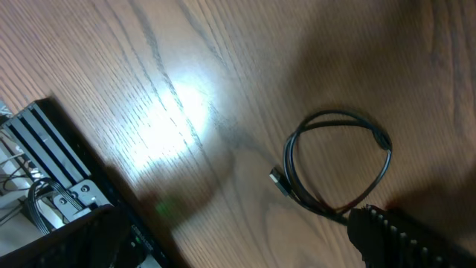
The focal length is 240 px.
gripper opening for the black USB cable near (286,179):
118 mm
